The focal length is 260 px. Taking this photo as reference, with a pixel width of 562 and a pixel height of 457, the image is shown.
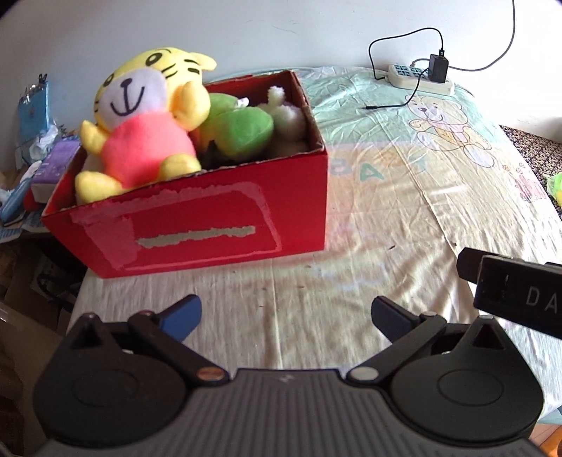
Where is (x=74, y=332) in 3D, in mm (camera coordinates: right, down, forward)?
(-77, 35, 65)

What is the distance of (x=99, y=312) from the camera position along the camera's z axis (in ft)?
0.81

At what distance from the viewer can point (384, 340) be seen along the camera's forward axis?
0.21 m

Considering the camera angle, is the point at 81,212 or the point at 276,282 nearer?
the point at 81,212

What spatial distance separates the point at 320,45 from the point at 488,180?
19.66 inches

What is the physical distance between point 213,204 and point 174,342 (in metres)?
0.14

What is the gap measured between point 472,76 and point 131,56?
3.246 feet

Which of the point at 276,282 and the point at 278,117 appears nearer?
the point at 278,117

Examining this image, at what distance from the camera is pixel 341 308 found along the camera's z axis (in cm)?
23.8

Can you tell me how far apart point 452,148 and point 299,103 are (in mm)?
303

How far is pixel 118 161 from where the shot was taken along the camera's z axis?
0.597ft

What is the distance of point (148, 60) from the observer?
0.18 metres

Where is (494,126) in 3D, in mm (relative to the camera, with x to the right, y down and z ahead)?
(461, -242, 414)

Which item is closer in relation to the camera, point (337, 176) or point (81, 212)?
point (81, 212)

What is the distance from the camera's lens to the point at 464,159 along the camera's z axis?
0.35 m

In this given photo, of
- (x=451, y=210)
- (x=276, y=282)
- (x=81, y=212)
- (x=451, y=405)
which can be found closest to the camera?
(x=451, y=405)

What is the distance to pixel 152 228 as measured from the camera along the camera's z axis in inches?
8.29

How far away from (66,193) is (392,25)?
737mm

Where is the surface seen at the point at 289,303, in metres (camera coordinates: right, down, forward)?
(0.000, 0.067, 0.245)

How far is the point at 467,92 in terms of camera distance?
0.49 meters

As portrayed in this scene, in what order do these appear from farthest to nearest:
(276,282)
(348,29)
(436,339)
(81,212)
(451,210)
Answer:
(348,29), (451,210), (276,282), (81,212), (436,339)

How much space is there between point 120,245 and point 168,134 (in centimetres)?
12.1

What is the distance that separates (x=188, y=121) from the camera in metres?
0.20
